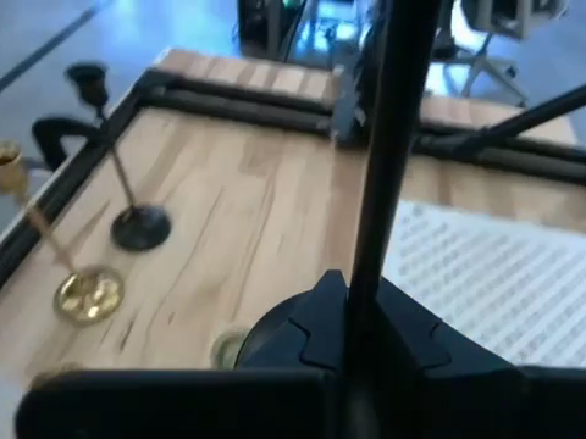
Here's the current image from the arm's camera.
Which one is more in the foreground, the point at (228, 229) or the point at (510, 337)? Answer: The point at (510, 337)
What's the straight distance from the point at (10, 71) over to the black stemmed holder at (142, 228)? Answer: 240.5 cm
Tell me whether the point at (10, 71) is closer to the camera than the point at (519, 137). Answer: Nope
